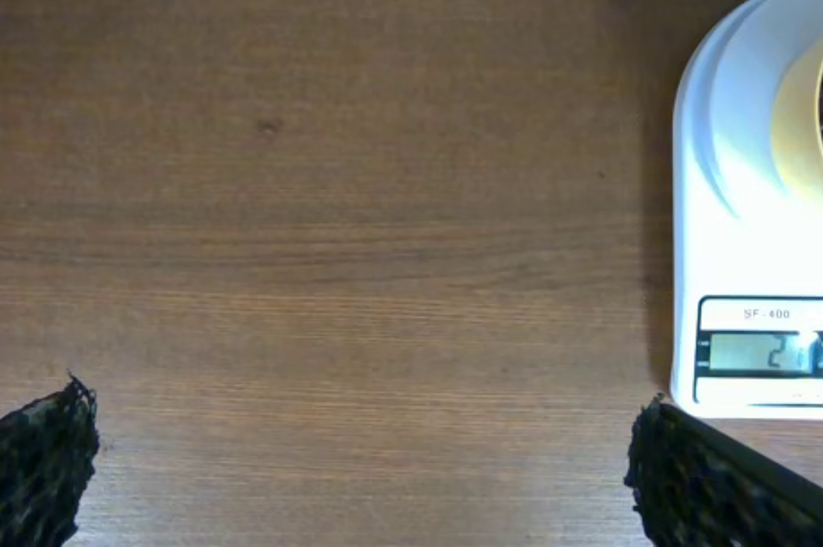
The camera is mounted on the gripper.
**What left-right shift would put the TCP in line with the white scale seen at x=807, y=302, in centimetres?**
The horizontal offset in the image from the tool tip to the white scale seen at x=807, y=302 is 21.6cm to the right.

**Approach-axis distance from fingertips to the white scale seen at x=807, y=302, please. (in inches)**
The white scale seen at x=807, y=302 lies ahead of the gripper tips, along the gripper axis, by 6.7in.

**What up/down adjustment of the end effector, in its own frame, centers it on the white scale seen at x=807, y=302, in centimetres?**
The up/down offset of the white scale seen at x=807, y=302 from the tool axis, in the gripper's own frame, is 8.7cm down.

